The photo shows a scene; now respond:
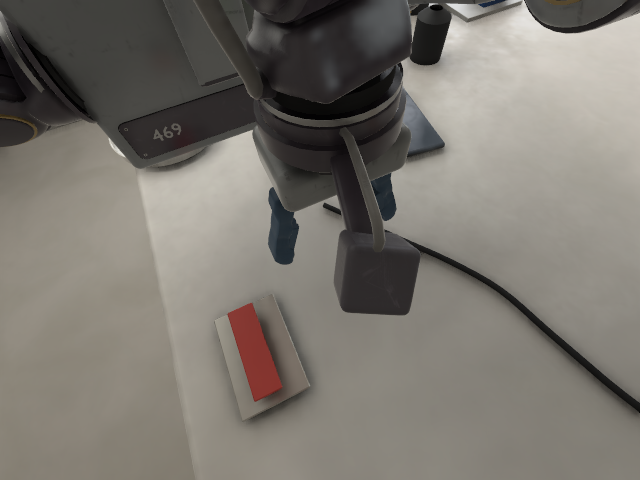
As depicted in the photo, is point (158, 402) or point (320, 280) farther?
point (158, 402)

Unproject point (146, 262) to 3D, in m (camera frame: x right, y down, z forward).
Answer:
(-0.809, 0.105, 1.382)

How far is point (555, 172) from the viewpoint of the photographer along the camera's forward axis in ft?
1.899

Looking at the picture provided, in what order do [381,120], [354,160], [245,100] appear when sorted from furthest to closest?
[245,100]
[381,120]
[354,160]

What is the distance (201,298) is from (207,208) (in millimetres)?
186

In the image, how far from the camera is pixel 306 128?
0.114 m

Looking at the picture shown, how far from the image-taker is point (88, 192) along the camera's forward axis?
161.9cm

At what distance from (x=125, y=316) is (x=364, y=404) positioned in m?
1.236

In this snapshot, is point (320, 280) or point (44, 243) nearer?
point (320, 280)

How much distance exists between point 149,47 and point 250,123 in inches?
5.33

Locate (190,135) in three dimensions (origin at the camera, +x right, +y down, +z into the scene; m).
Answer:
(-0.162, -0.131, 0.371)

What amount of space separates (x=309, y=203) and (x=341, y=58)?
70 mm

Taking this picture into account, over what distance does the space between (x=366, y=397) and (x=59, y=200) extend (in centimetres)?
194.5

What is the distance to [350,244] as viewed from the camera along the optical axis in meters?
0.093

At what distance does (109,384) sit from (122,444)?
8.70 inches

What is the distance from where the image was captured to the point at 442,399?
1.319 feet

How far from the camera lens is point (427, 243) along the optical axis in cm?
51.9

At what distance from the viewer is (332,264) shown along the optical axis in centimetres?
51.0

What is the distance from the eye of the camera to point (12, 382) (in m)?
1.154

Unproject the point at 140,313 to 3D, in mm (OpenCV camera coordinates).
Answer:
(-764, 313, 1262)

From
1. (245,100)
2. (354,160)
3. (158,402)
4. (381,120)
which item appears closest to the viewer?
(354,160)

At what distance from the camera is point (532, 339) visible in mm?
432

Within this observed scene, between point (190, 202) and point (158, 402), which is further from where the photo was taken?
point (158, 402)
